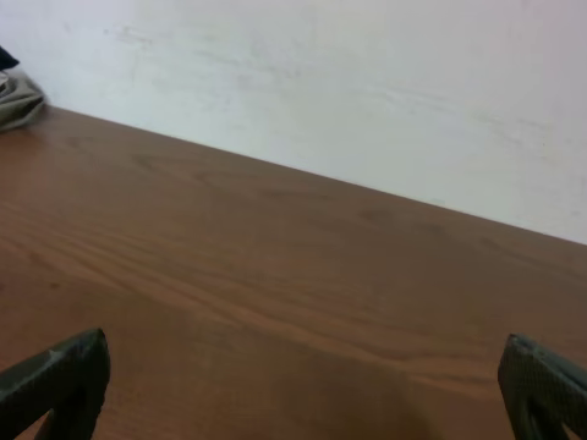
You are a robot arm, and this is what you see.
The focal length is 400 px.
Q1. I need to know if point column 18, row 135 is closer than 100 cm to the camera. True or false?
A1. True

Q2. Between point column 50, row 296 and point column 327, row 238, which is nearer the lens? Tell me briefly.
A2. Point column 50, row 296 is the nearer one.

Q3. Depth check: which is nearer the camera, point column 336, row 166 or point column 3, row 171? Tell me briefly.
A3. Point column 3, row 171, by the look of it.

Q4. Not the pixel distance, the real one: how far is point column 336, row 166 from point column 577, row 122? Tell me briefly.
A4. They're about 31.9 cm apart.

Q5. How far away from the viewer does point column 549, row 203 sit? Tell me briefly.
A5. Somewhere near 54.3 cm.

